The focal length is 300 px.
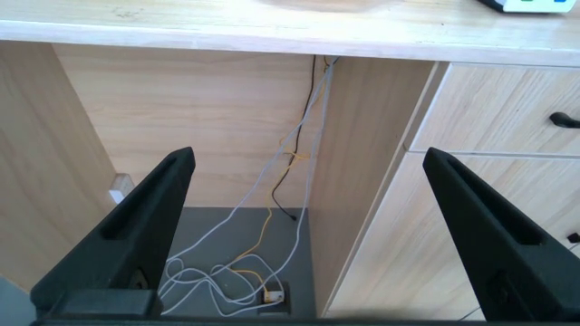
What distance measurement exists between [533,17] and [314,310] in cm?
101.1

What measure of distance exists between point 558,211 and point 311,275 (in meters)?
0.83

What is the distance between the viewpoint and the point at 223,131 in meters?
1.03

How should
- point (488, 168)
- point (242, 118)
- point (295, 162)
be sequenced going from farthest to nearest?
point (295, 162) > point (242, 118) > point (488, 168)

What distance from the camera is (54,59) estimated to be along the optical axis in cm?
82.5

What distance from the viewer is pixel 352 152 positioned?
2.156 feet

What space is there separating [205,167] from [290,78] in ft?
1.63

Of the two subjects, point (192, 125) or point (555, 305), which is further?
point (192, 125)

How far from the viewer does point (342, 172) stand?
0.74 meters

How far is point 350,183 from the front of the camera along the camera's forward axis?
66.1 cm

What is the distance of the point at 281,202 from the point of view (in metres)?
1.31

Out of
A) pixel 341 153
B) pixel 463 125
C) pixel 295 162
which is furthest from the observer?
pixel 295 162

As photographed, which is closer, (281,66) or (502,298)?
(502,298)

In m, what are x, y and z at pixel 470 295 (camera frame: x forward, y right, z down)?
(0.783, 0.465, 0.327)

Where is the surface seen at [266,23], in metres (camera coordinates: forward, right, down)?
(0.287, -0.023, -0.138)

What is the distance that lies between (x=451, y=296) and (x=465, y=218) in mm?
827

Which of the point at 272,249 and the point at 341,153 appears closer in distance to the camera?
the point at 341,153

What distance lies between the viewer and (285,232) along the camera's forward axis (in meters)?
1.26

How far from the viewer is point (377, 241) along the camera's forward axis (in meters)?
0.56

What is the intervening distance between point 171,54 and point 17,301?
2.380 feet

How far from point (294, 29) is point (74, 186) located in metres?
0.93

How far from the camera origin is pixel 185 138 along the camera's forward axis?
105.0 cm

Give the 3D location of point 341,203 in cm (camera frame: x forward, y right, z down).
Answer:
(73.2, 12.2, 8.3)
